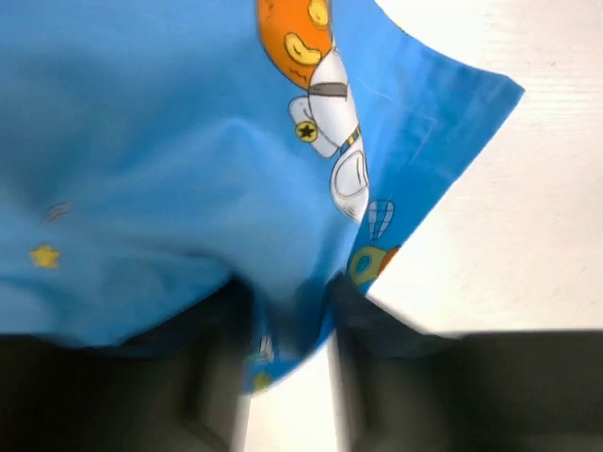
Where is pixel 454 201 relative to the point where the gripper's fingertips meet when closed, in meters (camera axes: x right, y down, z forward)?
(0.099, -0.035, 0.078)

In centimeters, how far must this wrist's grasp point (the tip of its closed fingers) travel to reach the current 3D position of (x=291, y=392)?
14.0

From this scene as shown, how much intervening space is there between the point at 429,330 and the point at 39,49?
10.21 inches

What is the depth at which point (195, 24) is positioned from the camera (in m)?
0.119

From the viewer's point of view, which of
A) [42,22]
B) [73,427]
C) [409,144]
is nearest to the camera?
[73,427]

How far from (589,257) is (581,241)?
1.8cm

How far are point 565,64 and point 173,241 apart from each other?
0.237 metres

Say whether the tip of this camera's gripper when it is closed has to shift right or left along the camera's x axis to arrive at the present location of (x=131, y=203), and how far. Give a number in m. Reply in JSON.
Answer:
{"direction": "left", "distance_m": 0.054}

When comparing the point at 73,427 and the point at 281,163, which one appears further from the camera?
the point at 281,163

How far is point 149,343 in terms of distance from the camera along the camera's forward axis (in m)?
0.072

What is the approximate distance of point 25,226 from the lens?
13.2cm

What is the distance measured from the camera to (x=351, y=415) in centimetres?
8.7

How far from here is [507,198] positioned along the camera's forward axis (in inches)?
9.26

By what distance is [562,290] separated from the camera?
0.278 metres

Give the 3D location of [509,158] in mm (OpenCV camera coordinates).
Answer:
(126, -45, 225)

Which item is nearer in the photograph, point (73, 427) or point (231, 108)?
point (73, 427)

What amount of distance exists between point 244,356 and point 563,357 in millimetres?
108

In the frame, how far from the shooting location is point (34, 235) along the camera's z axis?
0.436ft

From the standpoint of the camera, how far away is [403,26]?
0.184 m

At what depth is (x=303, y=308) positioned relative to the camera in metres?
0.132

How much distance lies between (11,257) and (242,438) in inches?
7.62

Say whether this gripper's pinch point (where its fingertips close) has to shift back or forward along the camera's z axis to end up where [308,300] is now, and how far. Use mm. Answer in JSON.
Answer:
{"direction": "back", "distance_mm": 18}

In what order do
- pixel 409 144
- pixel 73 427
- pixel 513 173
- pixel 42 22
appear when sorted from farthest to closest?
pixel 513 173 > pixel 409 144 > pixel 42 22 > pixel 73 427

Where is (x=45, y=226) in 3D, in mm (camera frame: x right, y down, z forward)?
(-93, -2, 132)

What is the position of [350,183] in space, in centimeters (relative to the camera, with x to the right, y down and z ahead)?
(1.6, -1.7, 12.8)

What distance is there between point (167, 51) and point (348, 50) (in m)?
0.075

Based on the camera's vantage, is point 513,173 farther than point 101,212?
Yes
